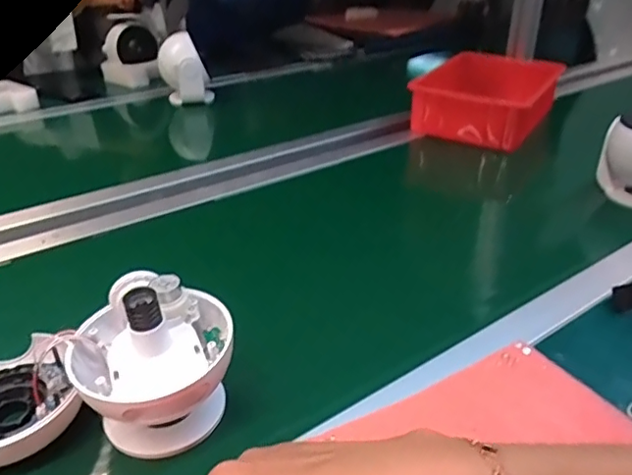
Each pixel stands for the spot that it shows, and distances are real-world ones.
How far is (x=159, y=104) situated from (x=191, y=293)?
3.302 ft

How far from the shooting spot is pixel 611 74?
1115 millimetres

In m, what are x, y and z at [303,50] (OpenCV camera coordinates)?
(-0.036, -0.552, 1.640)

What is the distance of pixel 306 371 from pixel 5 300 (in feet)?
2.371

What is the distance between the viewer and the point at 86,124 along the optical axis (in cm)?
139.8

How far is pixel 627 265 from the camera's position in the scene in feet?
2.003

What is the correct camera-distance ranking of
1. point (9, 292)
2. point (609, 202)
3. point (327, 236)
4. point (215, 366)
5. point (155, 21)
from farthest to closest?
point (155, 21), point (327, 236), point (609, 202), point (9, 292), point (215, 366)

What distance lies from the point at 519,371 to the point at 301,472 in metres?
0.293

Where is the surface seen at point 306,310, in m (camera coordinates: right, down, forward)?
(-0.020, 0.156, 1.184)

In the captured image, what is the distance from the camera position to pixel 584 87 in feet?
3.782

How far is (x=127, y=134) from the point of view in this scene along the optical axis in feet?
4.731

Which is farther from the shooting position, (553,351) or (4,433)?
(553,351)

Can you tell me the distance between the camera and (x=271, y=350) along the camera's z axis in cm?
118.7

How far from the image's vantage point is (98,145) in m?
1.436

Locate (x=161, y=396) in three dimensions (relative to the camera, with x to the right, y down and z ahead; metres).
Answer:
(-0.105, 0.109, 0.378)

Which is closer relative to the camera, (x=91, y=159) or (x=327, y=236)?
(x=327, y=236)

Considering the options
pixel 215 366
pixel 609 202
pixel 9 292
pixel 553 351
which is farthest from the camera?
pixel 609 202

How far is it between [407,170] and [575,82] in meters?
0.409

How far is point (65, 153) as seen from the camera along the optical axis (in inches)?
56.61

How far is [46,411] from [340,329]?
0.865 m

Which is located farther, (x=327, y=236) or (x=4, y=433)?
(x=327, y=236)

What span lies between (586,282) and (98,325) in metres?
0.497

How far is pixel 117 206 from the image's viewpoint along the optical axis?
2.621ft
